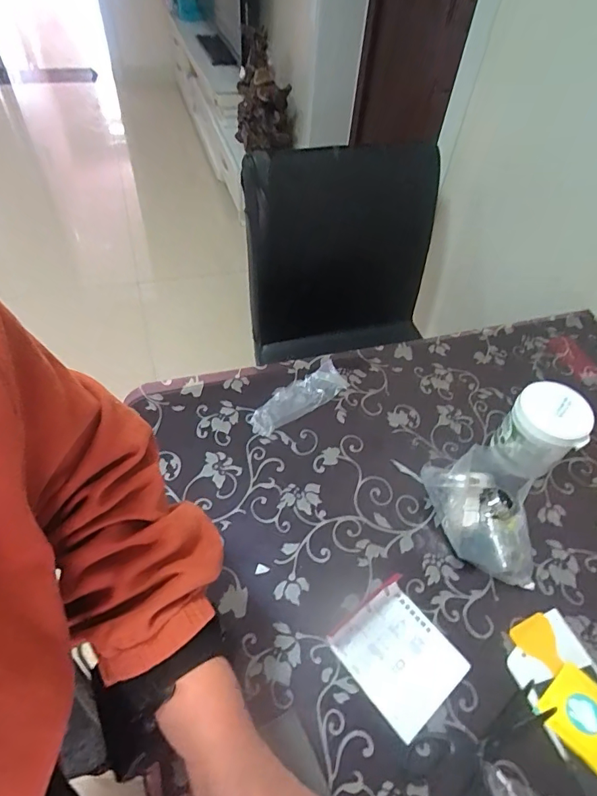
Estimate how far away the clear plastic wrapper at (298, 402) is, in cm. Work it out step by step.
Endpoints: (252, 429), (338, 372)
True size ≈ 14.5 cm
Apparent size = √((338 − 252)² + (429 − 372)²) = 103 px
Focal length ≈ 460 px
Depth = focal length × true size / apparent size = 460 × 14.5 / 103 = 64.8 cm
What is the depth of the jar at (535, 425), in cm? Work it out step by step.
Endpoints: (504, 465), (577, 391)
True size ≈ 12.9 cm
Apparent size = √((577 − 504)² + (465 − 391)²) = 104 px
Depth = focal length × true size / apparent size = 460 × 12.9 / 104 = 57.1 cm
